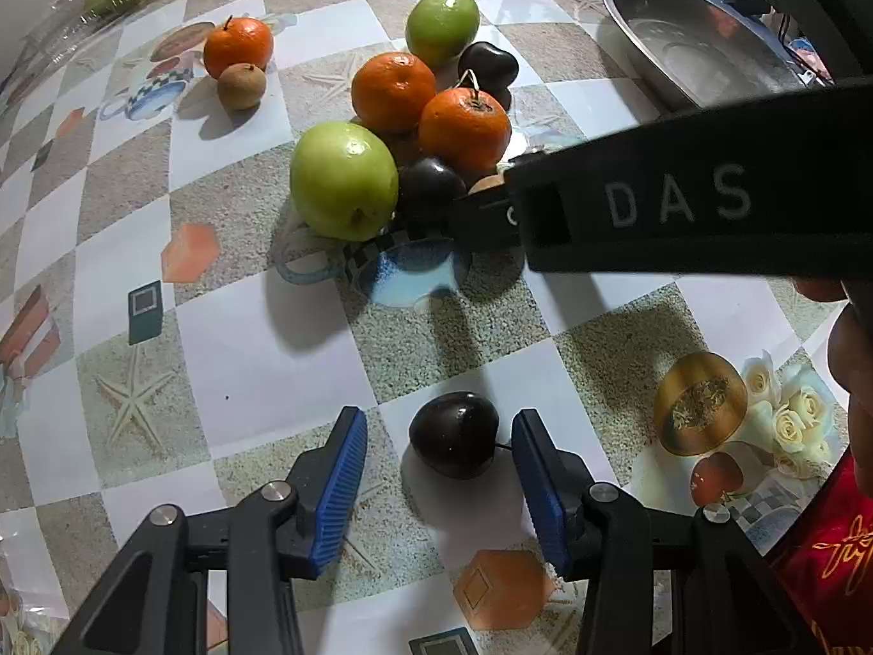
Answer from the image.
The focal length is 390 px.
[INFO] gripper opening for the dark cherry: 2.7 cm.
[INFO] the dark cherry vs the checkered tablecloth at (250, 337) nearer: The dark cherry.
